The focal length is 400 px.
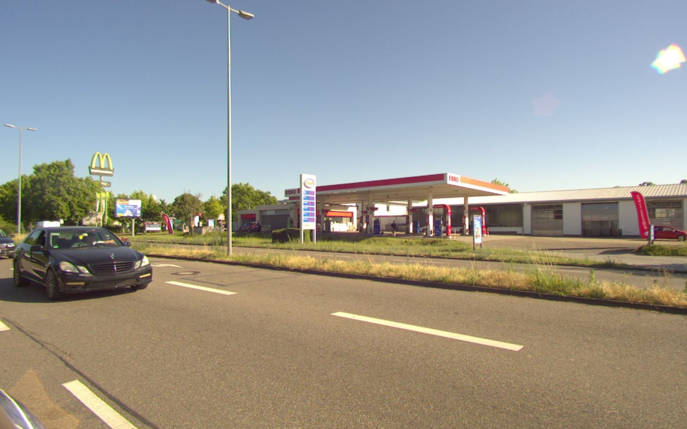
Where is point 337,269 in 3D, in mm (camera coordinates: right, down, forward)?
(-160, 1563, 11893)

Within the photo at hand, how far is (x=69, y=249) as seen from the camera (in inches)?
358

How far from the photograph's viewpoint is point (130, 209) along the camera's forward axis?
201 feet

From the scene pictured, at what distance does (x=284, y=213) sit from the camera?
207ft

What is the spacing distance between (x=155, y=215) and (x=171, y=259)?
6569 centimetres

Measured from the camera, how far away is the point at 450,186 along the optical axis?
40.3 m

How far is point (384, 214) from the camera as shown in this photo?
78.6 m

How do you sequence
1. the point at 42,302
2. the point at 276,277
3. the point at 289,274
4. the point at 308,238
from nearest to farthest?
the point at 42,302 < the point at 276,277 < the point at 289,274 < the point at 308,238

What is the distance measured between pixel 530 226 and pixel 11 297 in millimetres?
56096

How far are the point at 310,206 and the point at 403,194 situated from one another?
14.6m

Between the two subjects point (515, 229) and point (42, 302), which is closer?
point (42, 302)

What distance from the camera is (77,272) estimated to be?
848 cm

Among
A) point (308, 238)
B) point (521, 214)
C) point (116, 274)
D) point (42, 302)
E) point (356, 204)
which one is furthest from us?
point (356, 204)

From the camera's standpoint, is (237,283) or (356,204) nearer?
(237,283)

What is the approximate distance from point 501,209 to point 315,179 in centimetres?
3114

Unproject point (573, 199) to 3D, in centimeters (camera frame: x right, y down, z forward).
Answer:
(2940, -187, 5139)

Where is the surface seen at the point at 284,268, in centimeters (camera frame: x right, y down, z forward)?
(-192, 169, 1314)

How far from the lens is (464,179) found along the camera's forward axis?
131ft

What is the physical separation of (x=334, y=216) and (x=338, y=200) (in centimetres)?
1143

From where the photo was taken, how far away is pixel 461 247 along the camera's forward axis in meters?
31.9

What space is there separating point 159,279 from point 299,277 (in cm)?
388

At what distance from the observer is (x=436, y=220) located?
42.0 meters
